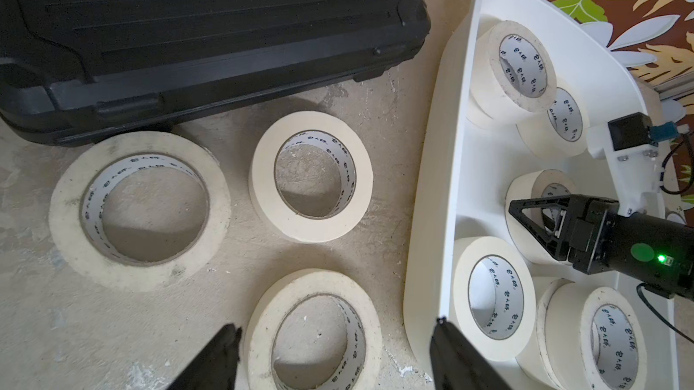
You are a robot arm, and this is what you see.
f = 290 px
Is the black case at pixel (180, 21) located at a straight-line distance greater than 20 inches from the gripper's fingertips?
A) Yes
B) No
B) No
what move in the camera's directions, left/right, up/down and forward/back, gets the small green light at pixel (660, 257) to where the black case at pixel (180, 21) is?
A) right: 15.4 inches, down: 6.8 inches, back: 1.4 inches
B) right: 15.4 inches, up: 6.8 inches, back: 1.4 inches
C) left: 15.4 inches, up: 6.8 inches, back: 1.4 inches
D) left: 15.4 inches, down: 6.8 inches, back: 1.4 inches
C) left: 15.4 inches, up: 6.8 inches, back: 1.4 inches
